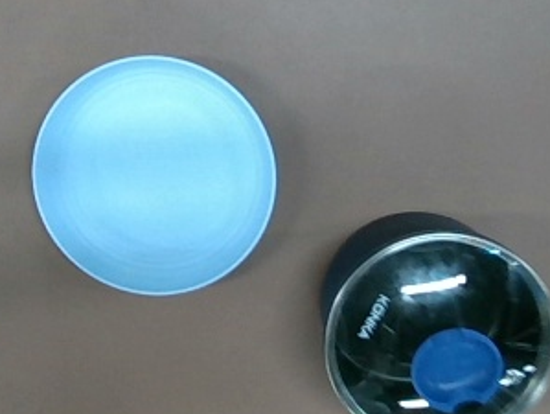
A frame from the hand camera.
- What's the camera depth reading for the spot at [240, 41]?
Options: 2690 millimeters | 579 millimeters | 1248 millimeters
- 579 millimeters
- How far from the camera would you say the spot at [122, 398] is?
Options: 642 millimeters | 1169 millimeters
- 642 millimeters
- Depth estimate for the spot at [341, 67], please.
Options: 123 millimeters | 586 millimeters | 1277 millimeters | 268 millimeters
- 586 millimeters
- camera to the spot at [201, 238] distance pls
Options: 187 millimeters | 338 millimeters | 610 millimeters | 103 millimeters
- 610 millimeters
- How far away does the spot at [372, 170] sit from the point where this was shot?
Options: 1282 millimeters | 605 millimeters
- 605 millimeters
